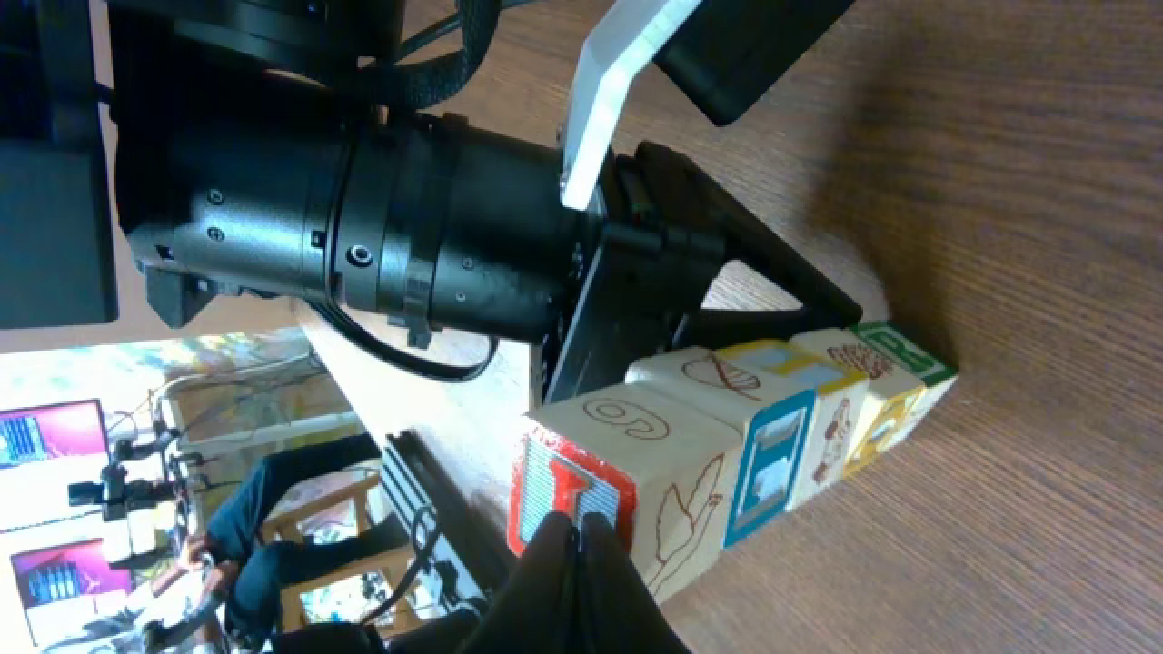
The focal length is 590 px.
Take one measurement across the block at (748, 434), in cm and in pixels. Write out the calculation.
True size ≈ 4.1 cm
Endpoints: (699, 349), (788, 501)
Size in pixels = √((788 − 699)² + (501 − 349)²) = 176 px
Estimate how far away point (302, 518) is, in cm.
171.5
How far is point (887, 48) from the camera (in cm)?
19.2
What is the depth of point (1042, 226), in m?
0.167
